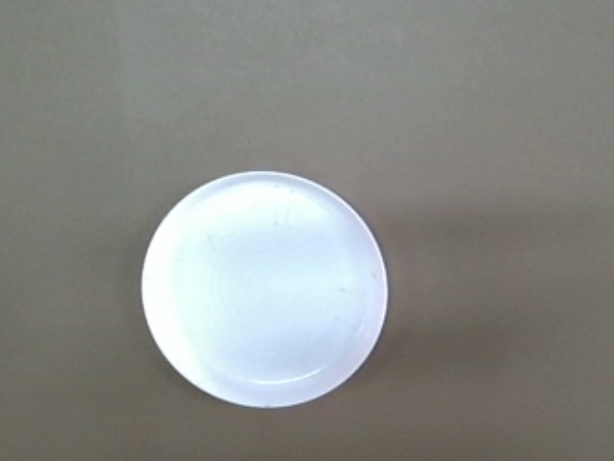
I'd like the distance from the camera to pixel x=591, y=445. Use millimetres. 567 mm
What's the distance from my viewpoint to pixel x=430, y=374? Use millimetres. 562 mm
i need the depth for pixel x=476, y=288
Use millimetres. 549 mm
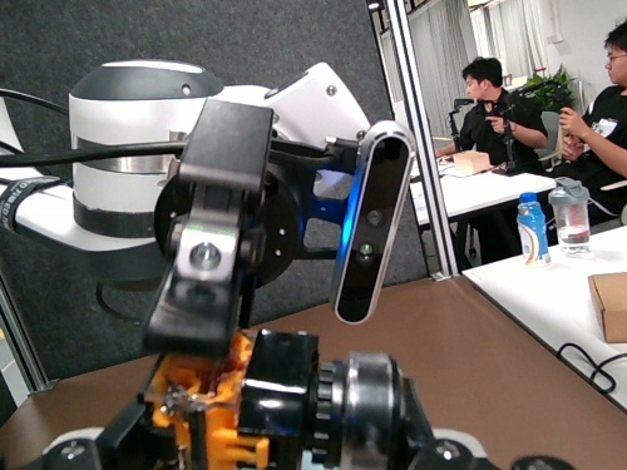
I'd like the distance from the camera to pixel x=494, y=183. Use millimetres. 2345 mm
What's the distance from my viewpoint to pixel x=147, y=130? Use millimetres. 275 mm
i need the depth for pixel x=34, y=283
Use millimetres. 1312 mm
